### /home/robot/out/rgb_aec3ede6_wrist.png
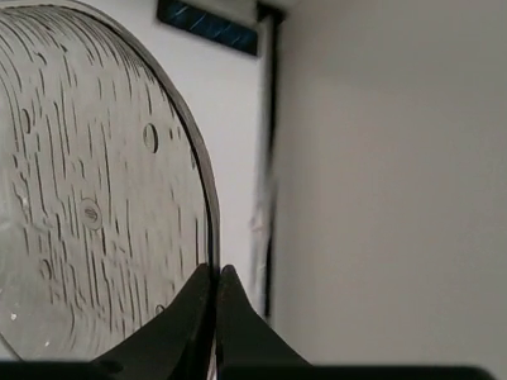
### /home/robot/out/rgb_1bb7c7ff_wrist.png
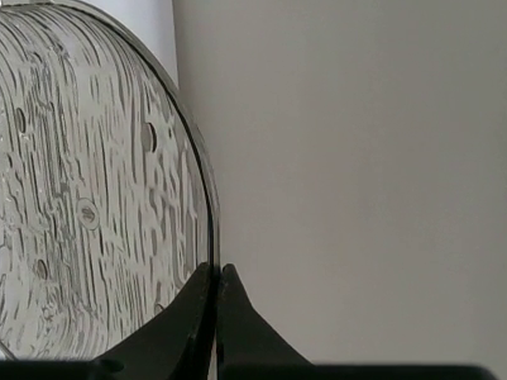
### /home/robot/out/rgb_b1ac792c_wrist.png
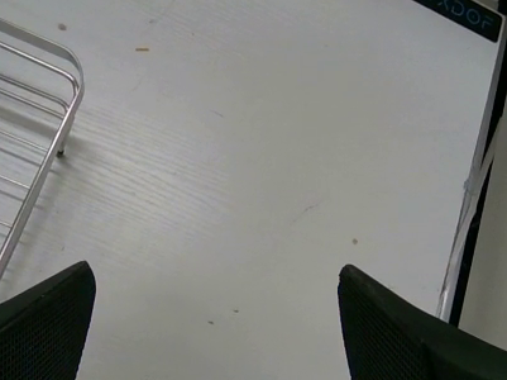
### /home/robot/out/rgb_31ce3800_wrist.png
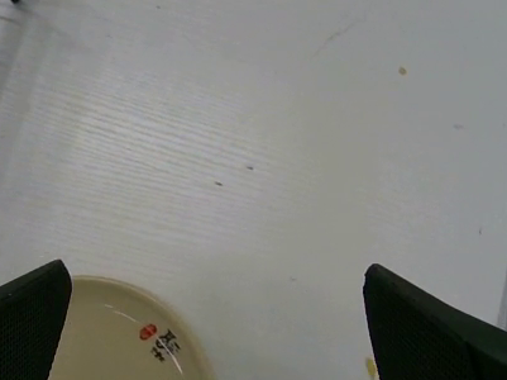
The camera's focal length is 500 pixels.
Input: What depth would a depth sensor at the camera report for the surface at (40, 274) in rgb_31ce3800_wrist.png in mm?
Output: 129
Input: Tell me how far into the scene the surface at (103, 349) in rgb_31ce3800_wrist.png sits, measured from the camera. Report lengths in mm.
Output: 278
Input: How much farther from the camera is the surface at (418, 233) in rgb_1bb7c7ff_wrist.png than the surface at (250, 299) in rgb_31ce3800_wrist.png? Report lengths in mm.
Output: 174
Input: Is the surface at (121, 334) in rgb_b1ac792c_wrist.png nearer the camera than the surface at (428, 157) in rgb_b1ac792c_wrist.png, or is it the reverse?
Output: surface at (121, 334) in rgb_b1ac792c_wrist.png
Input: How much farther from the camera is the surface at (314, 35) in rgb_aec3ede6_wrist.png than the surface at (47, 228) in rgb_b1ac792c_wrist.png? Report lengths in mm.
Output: 105
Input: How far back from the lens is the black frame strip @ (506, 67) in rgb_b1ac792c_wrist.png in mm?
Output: 534
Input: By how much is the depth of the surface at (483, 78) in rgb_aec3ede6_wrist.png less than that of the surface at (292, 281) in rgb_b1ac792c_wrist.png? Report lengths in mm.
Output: 92
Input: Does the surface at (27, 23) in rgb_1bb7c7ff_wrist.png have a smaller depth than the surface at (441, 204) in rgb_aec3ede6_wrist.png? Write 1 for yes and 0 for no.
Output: 1
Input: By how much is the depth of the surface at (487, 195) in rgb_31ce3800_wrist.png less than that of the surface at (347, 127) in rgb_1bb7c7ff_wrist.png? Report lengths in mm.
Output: 151
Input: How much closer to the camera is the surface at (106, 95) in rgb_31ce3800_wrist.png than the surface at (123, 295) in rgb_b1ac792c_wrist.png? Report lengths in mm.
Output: 61
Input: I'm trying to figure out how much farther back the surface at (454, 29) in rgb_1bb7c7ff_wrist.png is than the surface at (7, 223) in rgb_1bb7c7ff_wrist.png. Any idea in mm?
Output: 232
